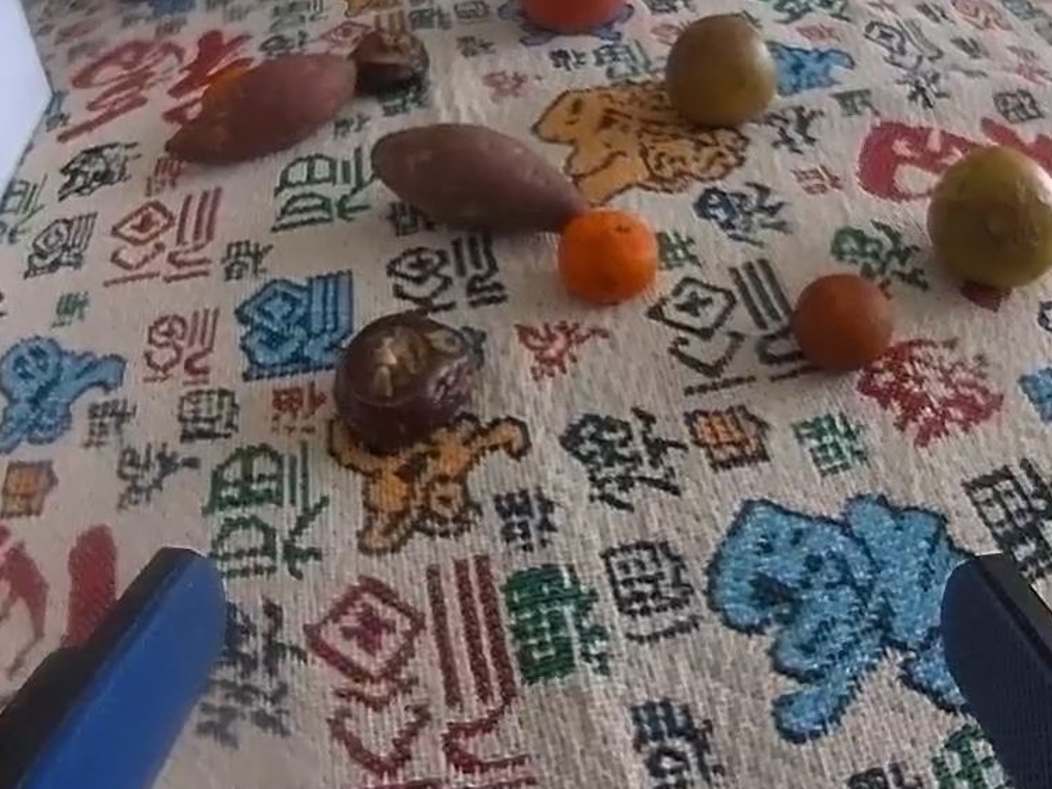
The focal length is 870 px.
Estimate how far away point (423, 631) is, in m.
0.210
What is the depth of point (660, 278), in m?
0.302
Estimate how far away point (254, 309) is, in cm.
30.0
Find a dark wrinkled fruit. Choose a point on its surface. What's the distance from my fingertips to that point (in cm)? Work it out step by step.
Where the fingertips would meet: pixel (576, 536), depth ≈ 13.1 cm
Dark wrinkled fruit: pixel (405, 372), depth ≈ 24.5 cm
Forward = object depth - fingertip depth = 24.5 - 13.1 = 11.4 cm
Right of the fingertips ≈ -4.9 cm
Down from the fingertips ≈ -1.7 cm
Distance = √(forward² + right² + down²) = √(11.4² + (-4.9)² + (-1.7)²) = 12.5 cm
